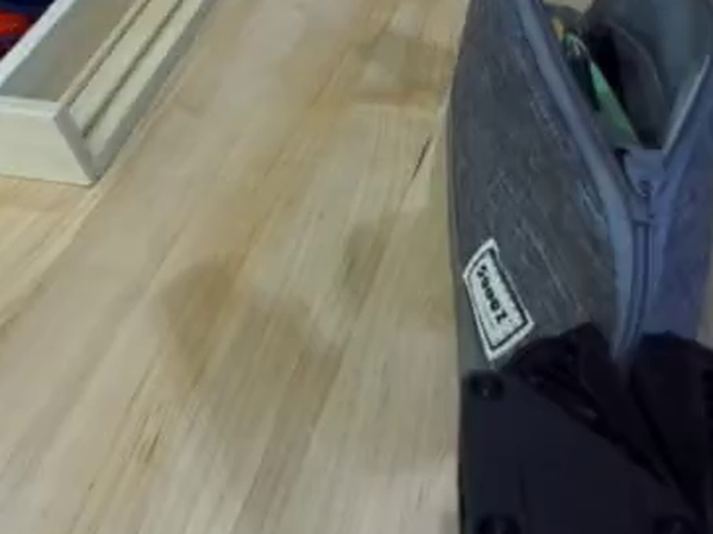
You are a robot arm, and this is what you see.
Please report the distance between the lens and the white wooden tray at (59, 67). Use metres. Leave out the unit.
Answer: 0.367
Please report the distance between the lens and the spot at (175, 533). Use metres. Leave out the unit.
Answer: 0.244
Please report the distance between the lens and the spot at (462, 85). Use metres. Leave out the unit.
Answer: 0.284
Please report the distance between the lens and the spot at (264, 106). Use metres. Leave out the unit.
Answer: 0.376
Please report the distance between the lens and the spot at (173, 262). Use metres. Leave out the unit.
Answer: 0.318
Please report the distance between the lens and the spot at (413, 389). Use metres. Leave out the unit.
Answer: 0.266
